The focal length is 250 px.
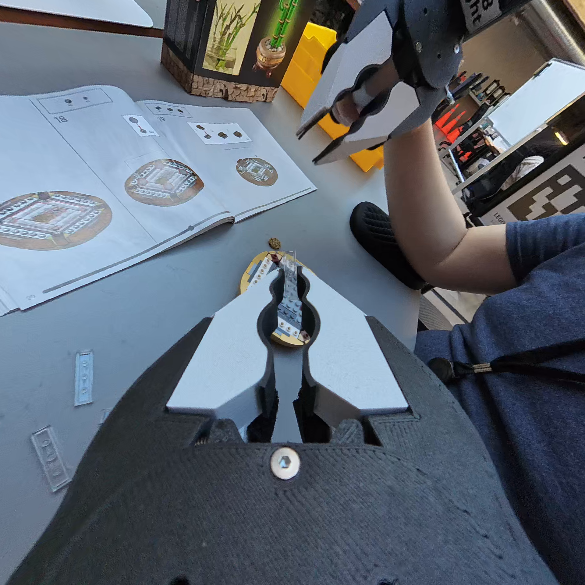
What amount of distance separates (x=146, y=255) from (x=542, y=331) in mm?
389

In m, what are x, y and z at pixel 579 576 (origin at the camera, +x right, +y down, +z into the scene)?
(0.187, 0.185, 0.160)

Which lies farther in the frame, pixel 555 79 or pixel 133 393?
pixel 555 79

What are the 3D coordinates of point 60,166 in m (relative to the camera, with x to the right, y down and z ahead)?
(-0.189, -0.102, 0.199)

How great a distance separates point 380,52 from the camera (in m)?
0.180

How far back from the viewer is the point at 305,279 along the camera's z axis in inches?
4.71

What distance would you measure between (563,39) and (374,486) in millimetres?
7323

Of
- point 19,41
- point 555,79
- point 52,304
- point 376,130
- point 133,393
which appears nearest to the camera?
point 133,393

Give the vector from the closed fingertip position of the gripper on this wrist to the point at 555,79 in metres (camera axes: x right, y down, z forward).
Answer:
(2.281, -1.830, 1.977)

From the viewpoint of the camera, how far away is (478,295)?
2.640m

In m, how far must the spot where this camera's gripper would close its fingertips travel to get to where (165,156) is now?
0.197

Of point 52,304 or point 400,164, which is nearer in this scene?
point 52,304

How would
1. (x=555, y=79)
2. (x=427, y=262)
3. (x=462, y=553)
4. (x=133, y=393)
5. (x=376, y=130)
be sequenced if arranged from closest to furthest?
(x=462, y=553), (x=133, y=393), (x=376, y=130), (x=427, y=262), (x=555, y=79)

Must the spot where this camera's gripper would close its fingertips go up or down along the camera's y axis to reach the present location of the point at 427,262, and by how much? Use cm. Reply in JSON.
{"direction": "up", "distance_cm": 3.5}

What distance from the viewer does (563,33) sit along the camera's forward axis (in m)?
4.006

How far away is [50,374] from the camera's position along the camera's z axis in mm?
144

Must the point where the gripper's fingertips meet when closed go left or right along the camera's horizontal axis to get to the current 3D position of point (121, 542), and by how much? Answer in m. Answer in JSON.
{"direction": "left", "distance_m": 0.028}

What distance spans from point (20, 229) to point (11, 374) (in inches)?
3.87

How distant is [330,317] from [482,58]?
7.103 metres

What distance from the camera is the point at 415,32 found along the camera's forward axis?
0.183 meters

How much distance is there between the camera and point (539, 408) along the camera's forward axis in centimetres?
21.7

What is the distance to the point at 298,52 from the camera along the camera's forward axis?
0.475 meters

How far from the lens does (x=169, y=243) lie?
0.712ft

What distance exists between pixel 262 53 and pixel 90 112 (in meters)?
0.273

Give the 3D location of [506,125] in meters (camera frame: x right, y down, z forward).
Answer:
(2.046, -1.594, 2.349)

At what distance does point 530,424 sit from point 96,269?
1.241ft

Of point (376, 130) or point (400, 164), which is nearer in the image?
point (376, 130)
